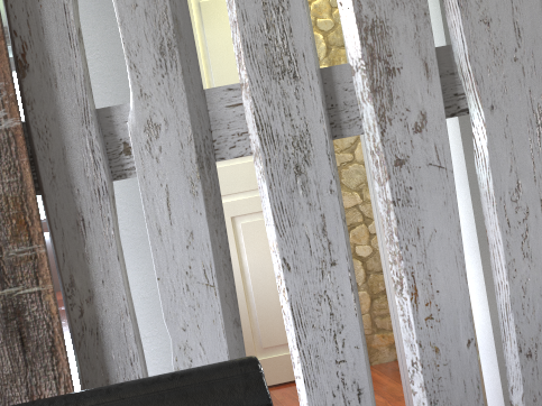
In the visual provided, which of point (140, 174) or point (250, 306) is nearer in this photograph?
point (140, 174)

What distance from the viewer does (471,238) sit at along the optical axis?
3253mm

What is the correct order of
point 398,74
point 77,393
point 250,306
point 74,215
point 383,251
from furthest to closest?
point 250,306
point 383,251
point 398,74
point 74,215
point 77,393

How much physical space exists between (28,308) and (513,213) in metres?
0.81

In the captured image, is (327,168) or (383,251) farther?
(383,251)

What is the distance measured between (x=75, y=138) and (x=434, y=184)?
0.59m

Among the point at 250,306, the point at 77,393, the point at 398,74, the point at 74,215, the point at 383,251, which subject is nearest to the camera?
the point at 77,393

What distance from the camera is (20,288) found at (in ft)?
4.92

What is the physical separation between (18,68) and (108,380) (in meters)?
0.52

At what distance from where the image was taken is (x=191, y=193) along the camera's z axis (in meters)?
1.59

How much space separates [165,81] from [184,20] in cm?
10

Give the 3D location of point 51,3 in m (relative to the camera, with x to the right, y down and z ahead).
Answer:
(-0.34, -0.31, 1.54)

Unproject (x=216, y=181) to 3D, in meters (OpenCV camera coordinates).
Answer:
(-0.09, -0.04, 1.62)

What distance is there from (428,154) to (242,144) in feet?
1.00

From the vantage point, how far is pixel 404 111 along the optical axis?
1663mm

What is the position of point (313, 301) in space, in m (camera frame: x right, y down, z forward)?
(0.07, 0.16, 1.64)

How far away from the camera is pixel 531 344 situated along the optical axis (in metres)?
1.72

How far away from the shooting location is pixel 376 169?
1.67 metres

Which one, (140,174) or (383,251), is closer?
(140,174)

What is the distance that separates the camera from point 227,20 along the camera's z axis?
511cm

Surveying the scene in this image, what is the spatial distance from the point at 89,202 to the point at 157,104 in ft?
0.62

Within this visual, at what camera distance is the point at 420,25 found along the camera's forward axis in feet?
5.46

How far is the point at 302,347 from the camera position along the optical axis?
1.64m
